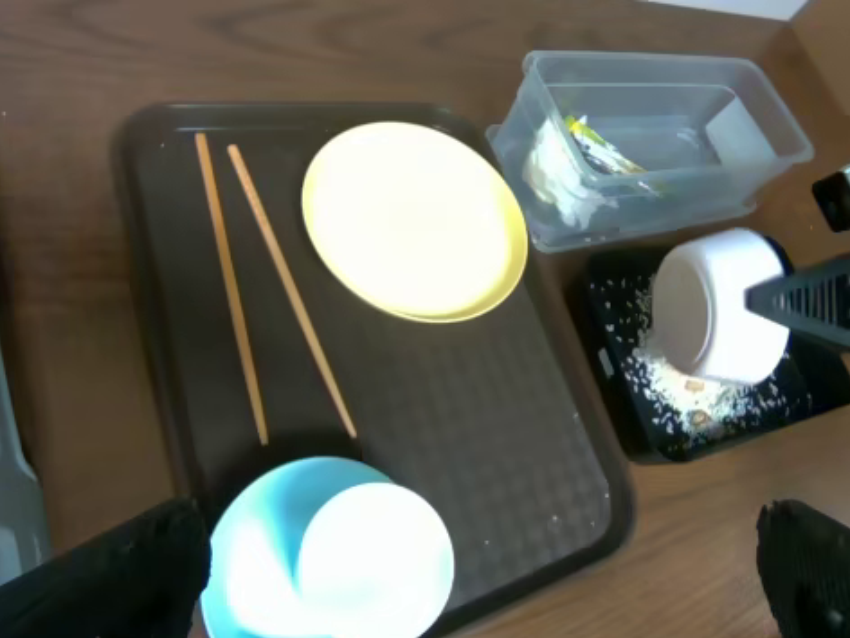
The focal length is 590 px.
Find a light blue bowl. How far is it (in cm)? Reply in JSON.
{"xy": [256, 619], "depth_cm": 32.5}
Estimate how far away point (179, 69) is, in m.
0.457
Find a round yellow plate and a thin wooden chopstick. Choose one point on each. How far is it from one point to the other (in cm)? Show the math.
Round yellow plate: pixel (413, 217), depth ≈ 47.9 cm
Thin wooden chopstick: pixel (233, 150), depth ≈ 44.1 cm
Offset across the image ≈ 13.9 cm
Depth offset = 47.9 - 44.1 = 3.8 cm
Distance = √(offset across the image² + depth offset²) = √(13.9² + 3.8²) = 14.4 cm
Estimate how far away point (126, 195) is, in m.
0.398
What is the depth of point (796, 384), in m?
0.588
